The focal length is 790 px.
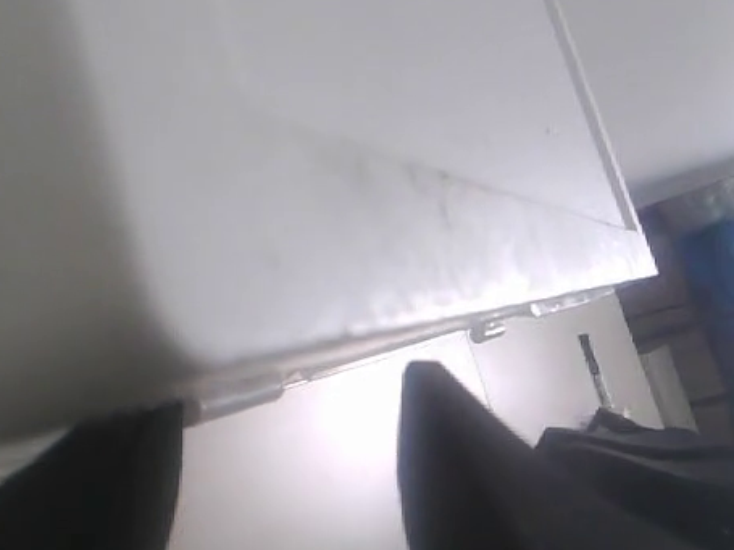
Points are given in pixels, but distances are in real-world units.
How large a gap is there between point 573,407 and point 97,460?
1194mm

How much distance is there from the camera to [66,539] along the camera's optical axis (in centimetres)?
6.6

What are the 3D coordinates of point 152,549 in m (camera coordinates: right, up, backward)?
(-0.027, -0.034, -0.100)

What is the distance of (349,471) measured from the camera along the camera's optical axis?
544 millimetres

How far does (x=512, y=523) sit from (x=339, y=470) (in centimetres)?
47.1

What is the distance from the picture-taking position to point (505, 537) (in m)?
0.08

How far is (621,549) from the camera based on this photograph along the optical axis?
7.2 cm

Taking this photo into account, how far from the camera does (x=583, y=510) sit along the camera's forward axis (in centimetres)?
8.0

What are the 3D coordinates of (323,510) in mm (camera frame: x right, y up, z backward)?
(-27, -146, -500)

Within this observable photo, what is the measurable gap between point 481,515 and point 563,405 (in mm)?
1131

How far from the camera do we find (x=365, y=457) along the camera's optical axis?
571 millimetres

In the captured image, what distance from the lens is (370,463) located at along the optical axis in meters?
0.57

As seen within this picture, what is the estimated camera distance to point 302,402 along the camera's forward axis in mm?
521

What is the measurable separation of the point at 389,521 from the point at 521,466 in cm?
50.5

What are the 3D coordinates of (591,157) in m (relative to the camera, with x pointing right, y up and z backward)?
(0.085, 0.045, -0.309)

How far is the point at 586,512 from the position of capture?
0.261ft
